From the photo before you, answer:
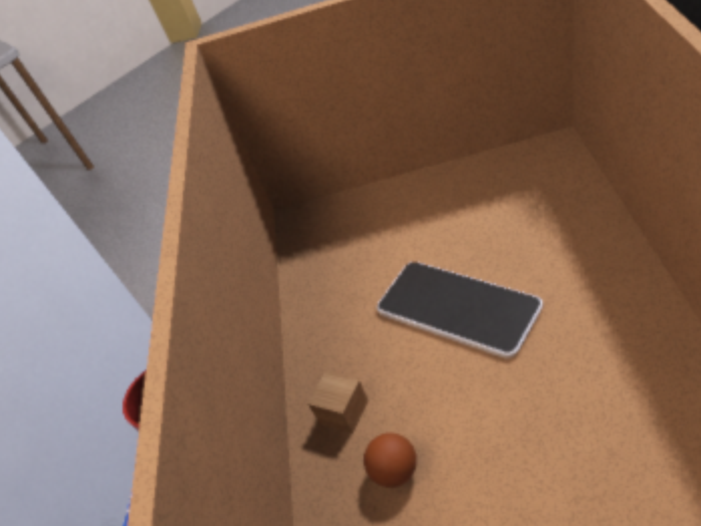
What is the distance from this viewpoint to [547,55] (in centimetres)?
69.5

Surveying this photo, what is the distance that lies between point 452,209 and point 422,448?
29.5 cm

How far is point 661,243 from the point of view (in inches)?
22.67

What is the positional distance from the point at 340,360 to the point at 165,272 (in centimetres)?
23.5

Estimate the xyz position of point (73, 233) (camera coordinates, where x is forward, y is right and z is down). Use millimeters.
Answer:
(946, -397, -40)

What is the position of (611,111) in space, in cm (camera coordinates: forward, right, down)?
(62.3, 25.8, -14.9)

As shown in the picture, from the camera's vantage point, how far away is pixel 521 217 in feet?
2.219

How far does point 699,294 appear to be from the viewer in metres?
0.520

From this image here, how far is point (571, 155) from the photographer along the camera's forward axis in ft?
2.378

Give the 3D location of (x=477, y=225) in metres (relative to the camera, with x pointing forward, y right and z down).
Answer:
(0.685, 0.138, -0.040)

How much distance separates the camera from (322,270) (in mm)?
700

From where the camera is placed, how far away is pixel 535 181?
0.710 metres

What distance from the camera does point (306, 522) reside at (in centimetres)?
50.0

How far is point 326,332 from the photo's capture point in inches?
25.04
